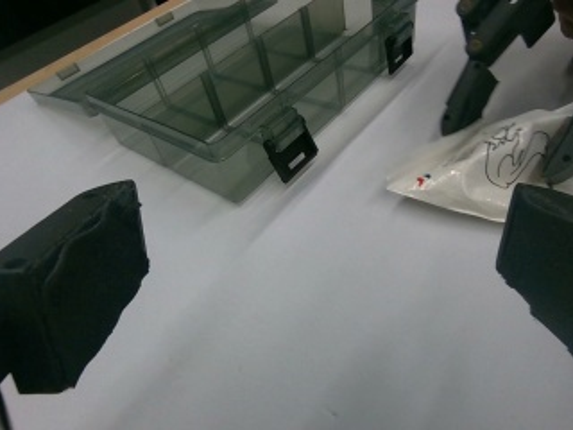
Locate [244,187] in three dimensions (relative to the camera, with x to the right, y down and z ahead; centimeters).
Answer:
(-2.2, -1.5, 20.5)

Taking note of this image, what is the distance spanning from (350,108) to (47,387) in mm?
224

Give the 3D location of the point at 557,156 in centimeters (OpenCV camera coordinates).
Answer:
(11.4, -2.4, 16.0)

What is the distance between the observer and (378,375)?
0.135m

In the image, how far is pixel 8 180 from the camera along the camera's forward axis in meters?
0.274

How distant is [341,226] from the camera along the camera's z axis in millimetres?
184

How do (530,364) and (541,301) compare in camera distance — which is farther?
(530,364)

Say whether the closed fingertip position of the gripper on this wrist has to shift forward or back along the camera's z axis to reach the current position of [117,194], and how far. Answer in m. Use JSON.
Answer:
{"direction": "back", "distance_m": 0.027}

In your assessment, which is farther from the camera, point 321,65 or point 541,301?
point 321,65

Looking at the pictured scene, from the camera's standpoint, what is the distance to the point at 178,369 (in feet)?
0.495

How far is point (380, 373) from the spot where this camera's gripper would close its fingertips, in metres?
0.062

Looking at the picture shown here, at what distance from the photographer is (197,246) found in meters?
0.194

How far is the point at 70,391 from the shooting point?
0.154m

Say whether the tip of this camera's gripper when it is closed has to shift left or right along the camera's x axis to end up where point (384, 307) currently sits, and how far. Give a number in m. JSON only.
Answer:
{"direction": "right", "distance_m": 0.026}

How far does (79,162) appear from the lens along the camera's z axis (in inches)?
10.68

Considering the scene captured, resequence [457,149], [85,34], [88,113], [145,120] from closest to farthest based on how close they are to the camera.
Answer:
[457,149], [145,120], [88,113], [85,34]

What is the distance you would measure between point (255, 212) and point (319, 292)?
0.200 feet

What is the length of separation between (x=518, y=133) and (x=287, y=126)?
107 mm

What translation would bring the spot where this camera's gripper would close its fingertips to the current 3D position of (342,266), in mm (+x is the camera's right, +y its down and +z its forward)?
(13, 20, 57)

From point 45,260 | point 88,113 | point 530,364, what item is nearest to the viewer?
point 45,260

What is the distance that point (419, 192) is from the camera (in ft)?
0.584

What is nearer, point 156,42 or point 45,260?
point 45,260

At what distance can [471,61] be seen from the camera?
0.632 feet

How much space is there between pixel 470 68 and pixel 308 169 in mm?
96

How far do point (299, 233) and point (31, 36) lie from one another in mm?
1797

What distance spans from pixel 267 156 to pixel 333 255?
66 mm

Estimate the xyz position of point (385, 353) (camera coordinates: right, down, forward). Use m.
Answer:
(0.036, 0.050, 0.139)
